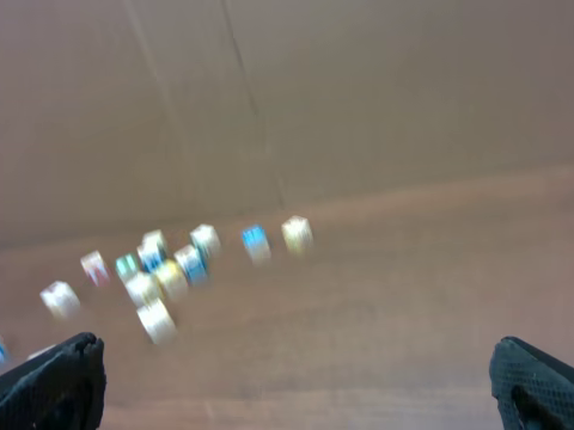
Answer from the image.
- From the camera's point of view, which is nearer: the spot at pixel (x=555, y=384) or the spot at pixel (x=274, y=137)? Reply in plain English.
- Looking at the spot at pixel (x=555, y=384) and the spot at pixel (x=274, y=137), what sits nearer the lens is the spot at pixel (x=555, y=384).
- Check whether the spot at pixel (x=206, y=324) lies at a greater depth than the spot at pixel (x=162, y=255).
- no
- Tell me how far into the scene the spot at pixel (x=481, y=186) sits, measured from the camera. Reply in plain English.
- The depth of the spot at pixel (x=481, y=186) is 57.7 cm.
